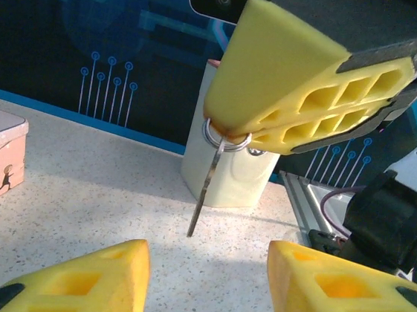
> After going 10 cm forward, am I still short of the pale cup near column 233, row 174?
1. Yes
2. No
1
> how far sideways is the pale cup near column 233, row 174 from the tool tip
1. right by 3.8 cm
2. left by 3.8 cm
1
